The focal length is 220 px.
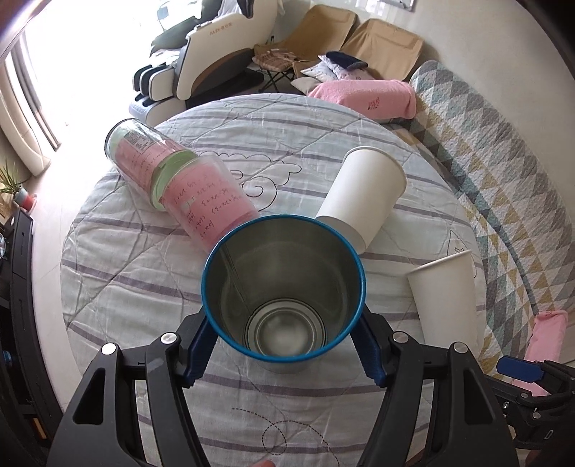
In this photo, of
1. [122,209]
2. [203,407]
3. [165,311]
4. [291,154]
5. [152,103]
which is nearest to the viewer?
[203,407]

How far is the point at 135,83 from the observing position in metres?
1.141

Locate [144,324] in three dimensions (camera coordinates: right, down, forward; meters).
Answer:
(-0.123, 0.078, 0.158)

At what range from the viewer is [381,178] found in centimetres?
18.2

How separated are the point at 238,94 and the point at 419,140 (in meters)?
1.489

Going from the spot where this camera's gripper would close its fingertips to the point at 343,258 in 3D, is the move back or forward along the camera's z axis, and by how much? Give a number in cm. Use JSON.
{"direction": "back", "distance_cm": 3.3}

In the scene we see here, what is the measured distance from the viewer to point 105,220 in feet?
0.649

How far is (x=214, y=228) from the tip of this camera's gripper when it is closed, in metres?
0.069

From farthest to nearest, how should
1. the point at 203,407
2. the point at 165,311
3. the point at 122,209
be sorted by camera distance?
the point at 122,209 → the point at 165,311 → the point at 203,407

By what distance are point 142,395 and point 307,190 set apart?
267 mm

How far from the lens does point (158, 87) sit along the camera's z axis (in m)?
1.075

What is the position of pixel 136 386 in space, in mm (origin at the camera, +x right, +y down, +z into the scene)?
(-129, 133, 129)

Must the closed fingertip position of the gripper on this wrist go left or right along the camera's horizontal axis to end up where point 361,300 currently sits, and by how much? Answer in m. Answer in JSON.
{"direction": "right", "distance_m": 0.032}

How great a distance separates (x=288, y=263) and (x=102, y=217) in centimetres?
23.4

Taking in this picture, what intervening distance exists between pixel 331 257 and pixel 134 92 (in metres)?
2.179

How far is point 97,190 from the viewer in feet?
0.714

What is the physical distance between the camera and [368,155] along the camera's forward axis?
189 millimetres

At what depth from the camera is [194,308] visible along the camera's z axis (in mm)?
172

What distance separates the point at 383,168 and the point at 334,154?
0.339 feet

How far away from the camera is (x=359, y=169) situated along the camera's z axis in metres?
0.187

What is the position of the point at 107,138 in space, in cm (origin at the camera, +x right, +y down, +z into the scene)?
(-21.4, -12.0, 18.8)

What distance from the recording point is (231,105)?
1.015ft

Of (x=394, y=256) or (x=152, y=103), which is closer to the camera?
(x=394, y=256)

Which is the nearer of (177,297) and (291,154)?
(177,297)

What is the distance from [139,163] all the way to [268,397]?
23.4cm

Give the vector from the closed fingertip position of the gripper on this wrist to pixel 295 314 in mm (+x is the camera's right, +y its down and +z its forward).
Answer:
(9, 18, 13)
